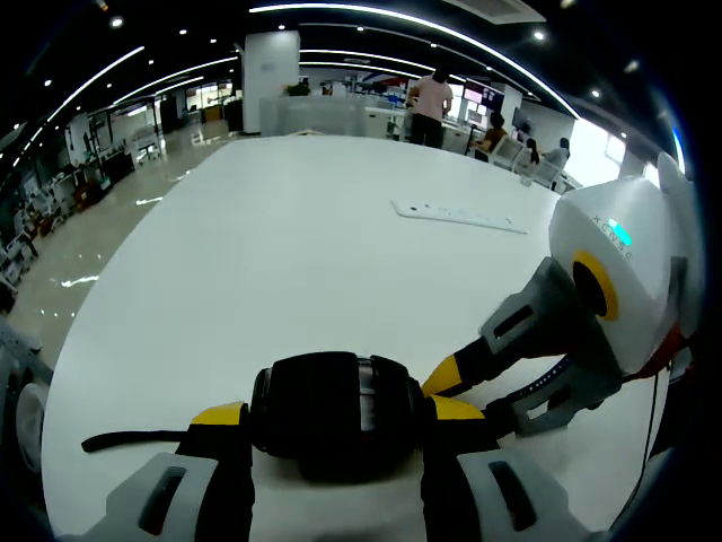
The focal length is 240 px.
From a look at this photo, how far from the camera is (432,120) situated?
2.169 m

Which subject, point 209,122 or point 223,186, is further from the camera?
point 209,122

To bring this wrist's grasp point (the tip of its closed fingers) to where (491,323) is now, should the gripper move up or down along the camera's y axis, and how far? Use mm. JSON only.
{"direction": "up", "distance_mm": 36}

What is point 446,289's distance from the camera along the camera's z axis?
0.787 ft

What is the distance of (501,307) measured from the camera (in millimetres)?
123

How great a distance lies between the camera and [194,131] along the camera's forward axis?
12.291ft

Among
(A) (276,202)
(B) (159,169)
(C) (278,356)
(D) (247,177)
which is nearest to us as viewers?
(C) (278,356)

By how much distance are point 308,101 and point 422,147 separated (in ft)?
1.586

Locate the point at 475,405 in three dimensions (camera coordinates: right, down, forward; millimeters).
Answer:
(102, 96, 153)

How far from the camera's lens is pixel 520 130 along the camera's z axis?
8.622ft

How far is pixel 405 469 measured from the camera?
12.1 centimetres

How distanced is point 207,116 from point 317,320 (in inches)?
256.03

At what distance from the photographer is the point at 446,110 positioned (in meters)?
2.098

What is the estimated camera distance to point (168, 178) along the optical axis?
2444 mm

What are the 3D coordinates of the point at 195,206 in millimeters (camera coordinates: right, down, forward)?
(-254, -134, 330)

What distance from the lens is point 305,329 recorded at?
19.4 centimetres

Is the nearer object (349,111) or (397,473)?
(397,473)

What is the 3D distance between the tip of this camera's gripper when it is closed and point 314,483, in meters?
0.070

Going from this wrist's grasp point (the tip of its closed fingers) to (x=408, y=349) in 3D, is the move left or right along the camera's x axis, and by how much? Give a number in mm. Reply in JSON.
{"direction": "right", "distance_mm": 48}

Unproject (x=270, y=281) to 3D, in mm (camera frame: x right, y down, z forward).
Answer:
(-75, -4, 226)

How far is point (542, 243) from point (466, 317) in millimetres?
338

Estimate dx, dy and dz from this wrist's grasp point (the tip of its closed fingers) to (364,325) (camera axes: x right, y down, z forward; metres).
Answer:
(0.012, -0.024, 0.086)

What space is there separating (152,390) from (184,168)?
3.869m

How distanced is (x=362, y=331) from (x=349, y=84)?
20.577 ft

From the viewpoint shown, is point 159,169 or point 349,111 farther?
point 159,169

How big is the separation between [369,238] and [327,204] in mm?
100

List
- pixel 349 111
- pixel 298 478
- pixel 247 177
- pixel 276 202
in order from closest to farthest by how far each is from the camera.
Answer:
pixel 298 478, pixel 276 202, pixel 247 177, pixel 349 111
